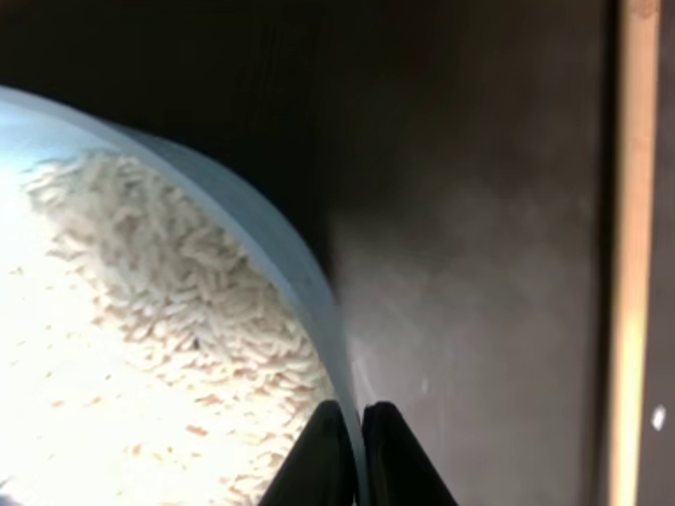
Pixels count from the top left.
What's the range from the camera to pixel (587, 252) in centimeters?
14.1 centimeters
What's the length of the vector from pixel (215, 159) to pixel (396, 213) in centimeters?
4.4 centimeters
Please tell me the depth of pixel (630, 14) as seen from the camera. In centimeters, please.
12.5 centimeters
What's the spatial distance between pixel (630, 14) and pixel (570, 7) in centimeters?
1.4 centimeters
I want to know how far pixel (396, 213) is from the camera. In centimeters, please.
13.6 centimeters
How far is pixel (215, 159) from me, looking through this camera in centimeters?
13.1 centimeters
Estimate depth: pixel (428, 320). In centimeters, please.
14.4 centimeters
